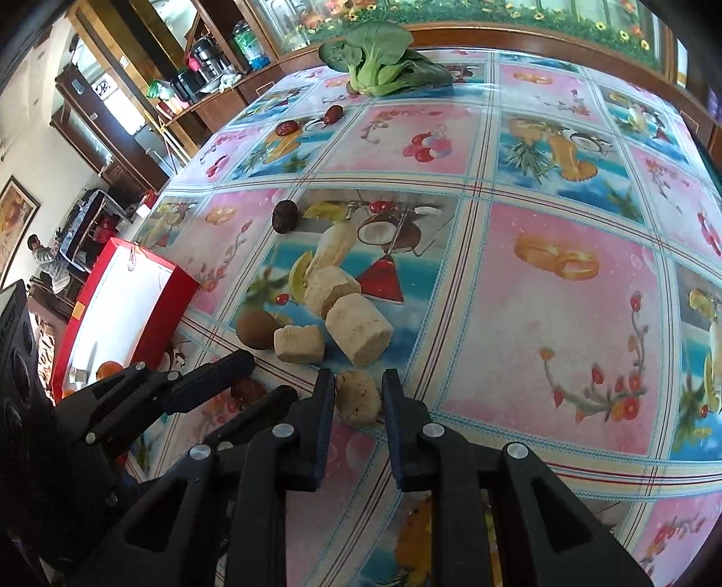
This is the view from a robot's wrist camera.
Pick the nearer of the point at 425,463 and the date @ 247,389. The point at 425,463 is in front.
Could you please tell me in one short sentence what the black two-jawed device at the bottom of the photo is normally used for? It is normally used for gripping and picking up objects.
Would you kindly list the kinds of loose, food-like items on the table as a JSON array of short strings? ["leafy green vegetable", "dark red wrinkled fruits", "beige chunks", "brown round object"]
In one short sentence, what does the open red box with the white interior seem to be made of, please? It seems to be made of cardboard.
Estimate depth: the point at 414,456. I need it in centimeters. That's 7.2 cm.
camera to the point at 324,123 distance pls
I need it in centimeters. Estimated at 27.2 cm.
